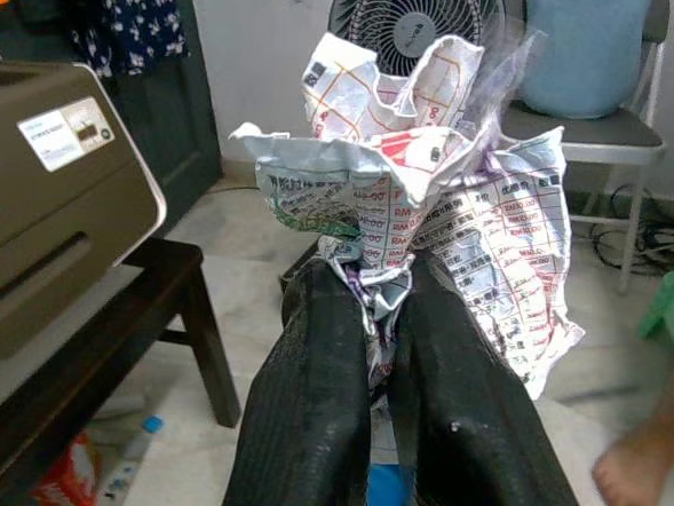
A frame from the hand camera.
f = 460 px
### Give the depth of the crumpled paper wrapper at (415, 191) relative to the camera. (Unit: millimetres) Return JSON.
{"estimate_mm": 69}

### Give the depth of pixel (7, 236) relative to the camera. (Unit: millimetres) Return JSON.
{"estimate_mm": 411}

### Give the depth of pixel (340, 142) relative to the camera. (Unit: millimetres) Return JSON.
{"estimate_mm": 65}

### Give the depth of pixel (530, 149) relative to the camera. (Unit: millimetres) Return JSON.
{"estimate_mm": 103}

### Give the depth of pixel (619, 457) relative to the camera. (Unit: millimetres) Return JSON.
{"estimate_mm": 815}

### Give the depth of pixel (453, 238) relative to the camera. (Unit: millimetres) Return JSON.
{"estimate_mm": 102}

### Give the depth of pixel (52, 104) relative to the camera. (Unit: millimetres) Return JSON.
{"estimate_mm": 454}

